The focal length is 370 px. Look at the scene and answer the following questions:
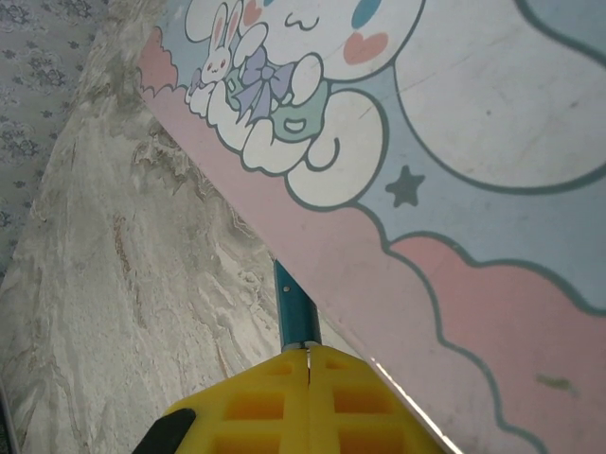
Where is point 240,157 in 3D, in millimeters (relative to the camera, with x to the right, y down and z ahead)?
(-14, -15, 79)

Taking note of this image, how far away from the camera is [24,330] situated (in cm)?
39.8

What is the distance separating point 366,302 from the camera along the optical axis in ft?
0.169

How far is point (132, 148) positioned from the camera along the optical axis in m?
0.326

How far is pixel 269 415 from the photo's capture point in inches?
2.83

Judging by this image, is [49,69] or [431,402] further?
[49,69]

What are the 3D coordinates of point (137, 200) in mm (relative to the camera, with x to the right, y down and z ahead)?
(-131, -22, 290)

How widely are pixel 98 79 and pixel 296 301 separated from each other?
493 millimetres

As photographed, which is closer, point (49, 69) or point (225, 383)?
point (225, 383)

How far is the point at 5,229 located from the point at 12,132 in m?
0.147

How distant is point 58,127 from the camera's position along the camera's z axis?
578mm

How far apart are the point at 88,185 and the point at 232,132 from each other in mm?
362

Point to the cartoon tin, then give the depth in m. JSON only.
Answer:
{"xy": [454, 189], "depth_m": 0.047}

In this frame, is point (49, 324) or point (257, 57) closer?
point (257, 57)

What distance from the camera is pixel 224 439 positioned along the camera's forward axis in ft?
0.192

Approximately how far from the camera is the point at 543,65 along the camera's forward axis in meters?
0.044

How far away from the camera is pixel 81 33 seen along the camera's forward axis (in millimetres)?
577

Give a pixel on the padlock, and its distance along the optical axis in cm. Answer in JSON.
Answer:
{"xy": [292, 307], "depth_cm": 9.3}

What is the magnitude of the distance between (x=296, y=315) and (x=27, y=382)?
386 mm

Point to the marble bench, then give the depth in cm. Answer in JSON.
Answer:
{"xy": [114, 284], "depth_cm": 28.0}
